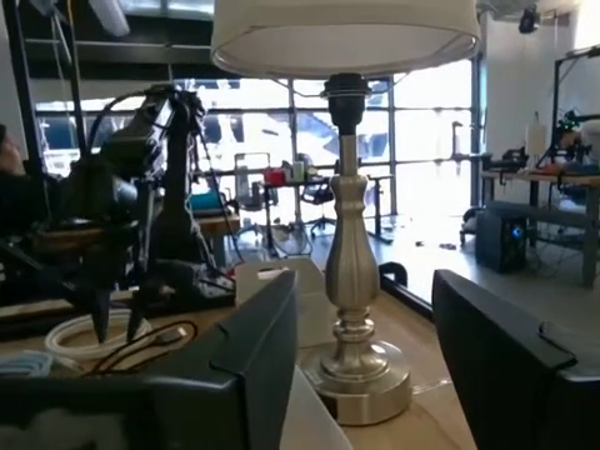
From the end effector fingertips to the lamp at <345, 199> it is 31 centimetres.
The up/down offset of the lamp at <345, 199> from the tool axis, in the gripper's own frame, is 7 centimetres down.
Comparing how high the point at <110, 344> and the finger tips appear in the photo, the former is lower.
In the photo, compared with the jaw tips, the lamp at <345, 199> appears higher.
